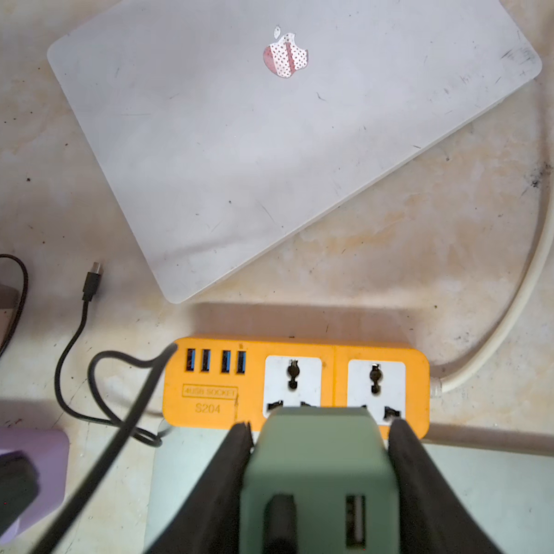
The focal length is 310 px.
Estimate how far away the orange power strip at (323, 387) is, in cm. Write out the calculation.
True size ≈ 15.9 cm
Edge pixels: (164, 379), (429, 393)
Apparent size = √((429 - 164)² + (393 - 379)²) = 265 px
Depth = focal length × true size / apparent size = 310 × 15.9 / 265 = 18.6 cm
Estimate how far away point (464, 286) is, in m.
0.219
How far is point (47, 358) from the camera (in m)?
0.223
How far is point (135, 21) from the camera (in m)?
0.241
